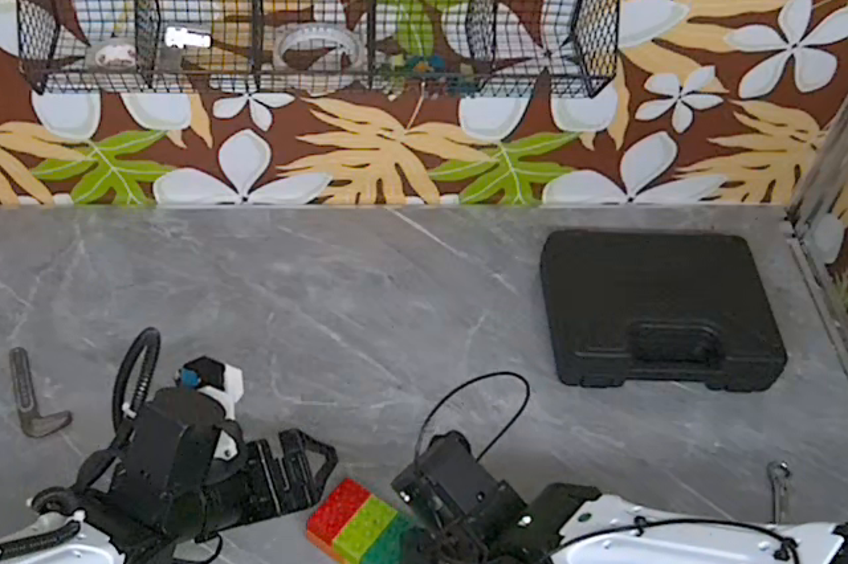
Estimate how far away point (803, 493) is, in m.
0.991
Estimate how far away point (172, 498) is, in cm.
70.5
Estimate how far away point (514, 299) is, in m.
1.147
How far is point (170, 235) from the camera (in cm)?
121.2
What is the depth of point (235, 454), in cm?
75.6
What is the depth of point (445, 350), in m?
1.102
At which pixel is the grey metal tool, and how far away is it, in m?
(35, 424), 1.026 m
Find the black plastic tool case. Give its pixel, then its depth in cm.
(709, 317), 104.8 cm
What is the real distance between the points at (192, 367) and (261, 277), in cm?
34.8
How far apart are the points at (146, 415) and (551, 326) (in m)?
0.594
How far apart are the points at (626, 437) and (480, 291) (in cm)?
23.7
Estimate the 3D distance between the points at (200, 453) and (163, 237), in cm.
53.6
